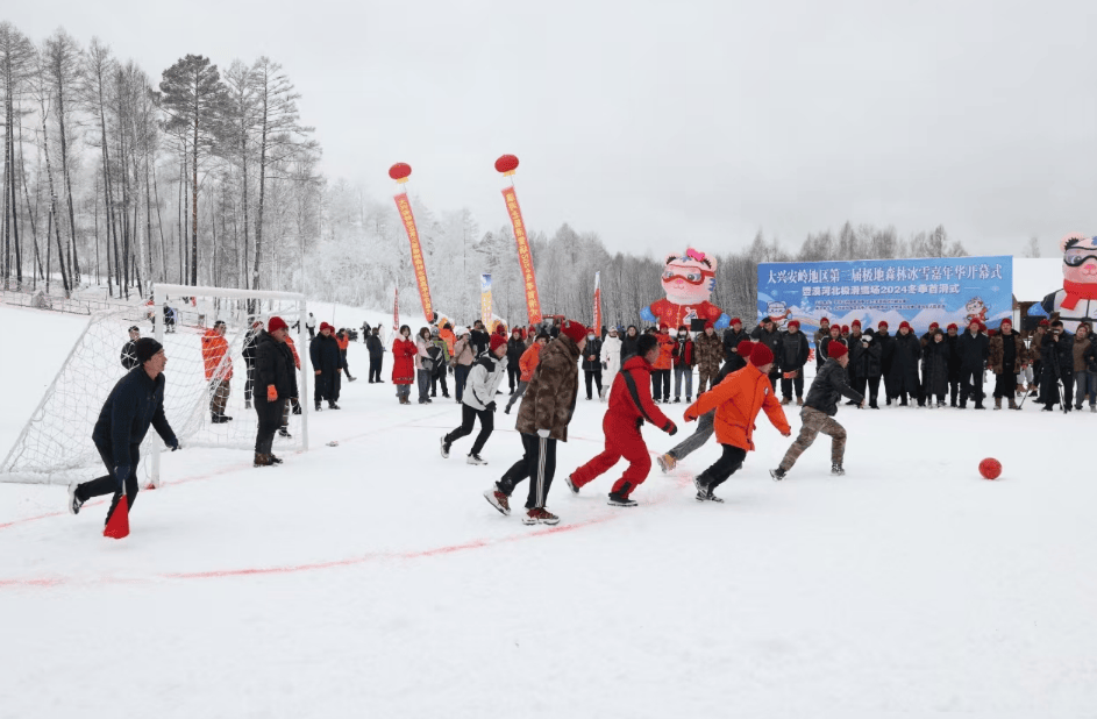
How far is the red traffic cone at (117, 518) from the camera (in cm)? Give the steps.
Endpoints: (126, 494), (109, 537)
Physical size ≈ 30.2 cm
Apparent size = √((126 - 109)² + (537 - 494)²) = 46 px
Focal length ≈ 760 px
Depth = focal length × physical size / apparent size = 760 × 30.2 / 46 = 499.0 cm
